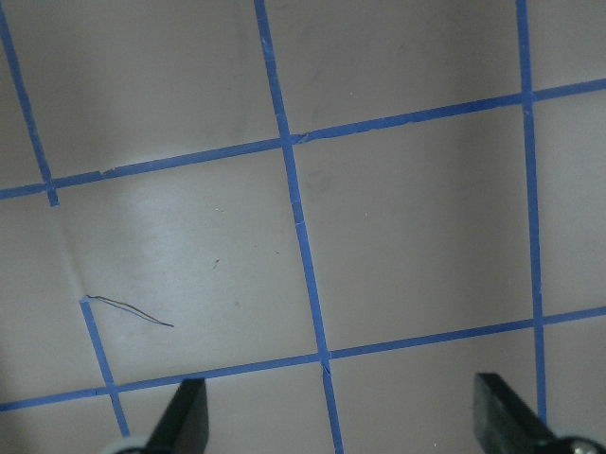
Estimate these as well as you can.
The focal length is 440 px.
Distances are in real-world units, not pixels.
**how far the point at [471, 64] from the point at [528, 61]
Tell me briefly.**
The distance is about 2.2 inches.

**Range to the point at [252, 261]? Tell me briefly.**
The point at [252, 261] sits about 18.4 inches away.

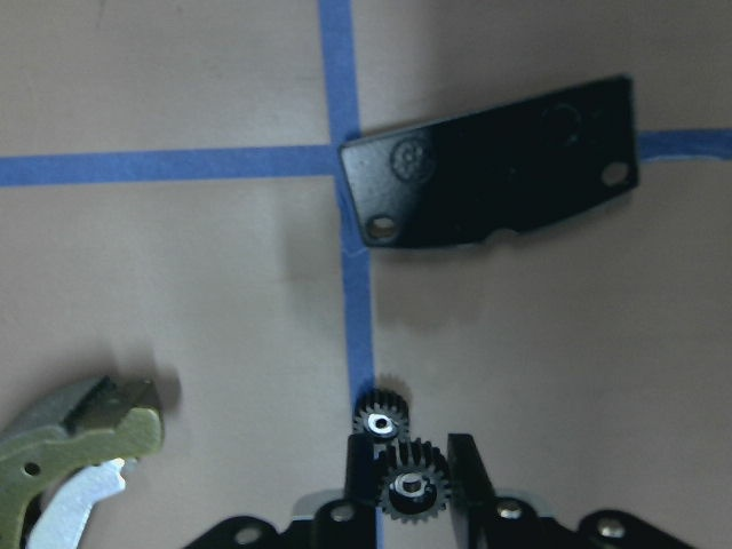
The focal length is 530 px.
**how far the point at [235, 103] from the point at [615, 310]
Tell me briefly.**
The distance is about 5.9 inches.

**Range to the point at [615, 310]? Tell me briefly.**
The point at [615, 310] sits about 7.5 inches away.

